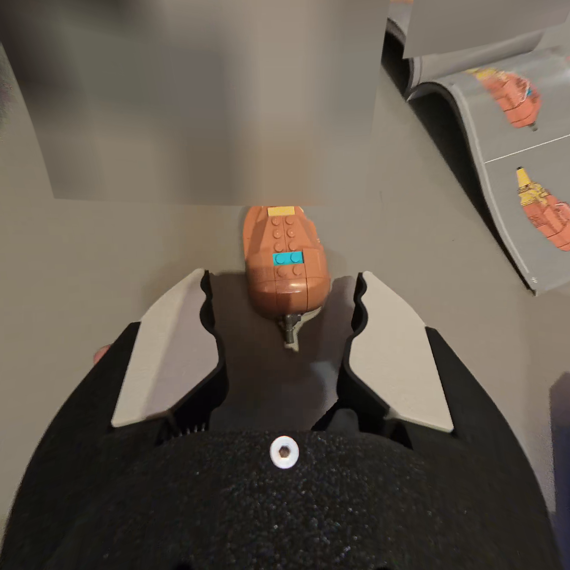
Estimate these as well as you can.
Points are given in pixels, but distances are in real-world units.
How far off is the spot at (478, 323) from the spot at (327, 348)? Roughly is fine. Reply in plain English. Best guess: 4 inches.
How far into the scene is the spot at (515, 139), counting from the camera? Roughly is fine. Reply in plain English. 7 inches from the camera.
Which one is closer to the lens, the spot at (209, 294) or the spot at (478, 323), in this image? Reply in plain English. It's the spot at (209, 294).
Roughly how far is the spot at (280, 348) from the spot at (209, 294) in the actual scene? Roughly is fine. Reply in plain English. It's about 2 inches.
